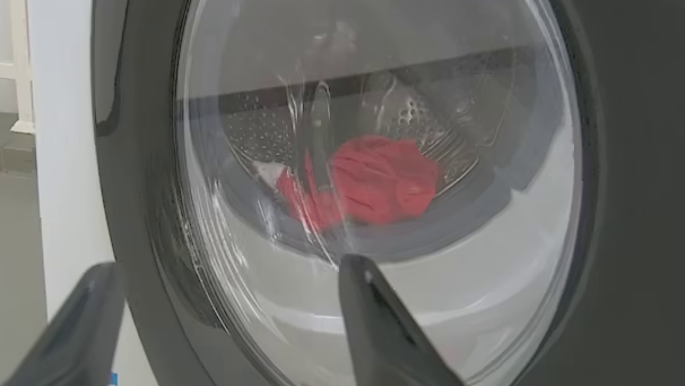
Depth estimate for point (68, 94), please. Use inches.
16.5 in
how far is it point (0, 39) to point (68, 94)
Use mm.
923 mm
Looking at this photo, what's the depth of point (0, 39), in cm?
112.3 cm
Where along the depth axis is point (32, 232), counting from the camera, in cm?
97.2 cm
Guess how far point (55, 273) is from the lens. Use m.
0.492 m
